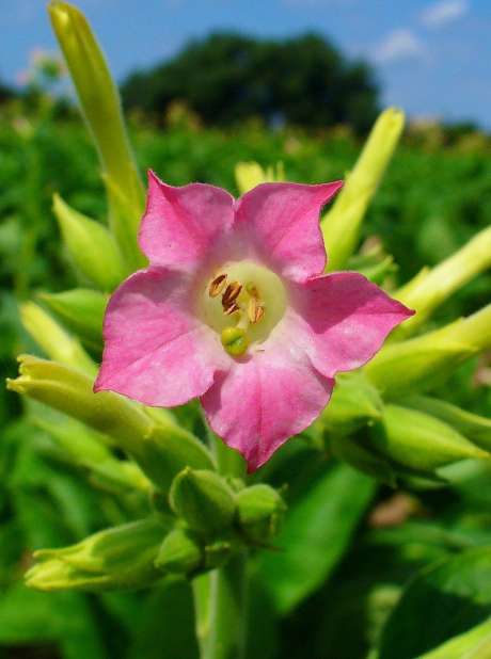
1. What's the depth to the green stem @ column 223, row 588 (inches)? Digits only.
6.4
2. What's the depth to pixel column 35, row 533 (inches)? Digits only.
8.5
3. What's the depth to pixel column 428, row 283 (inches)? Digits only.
6.6
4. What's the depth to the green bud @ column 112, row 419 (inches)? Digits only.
5.7
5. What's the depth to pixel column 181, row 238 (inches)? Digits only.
5.3
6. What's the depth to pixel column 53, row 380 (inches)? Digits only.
5.4
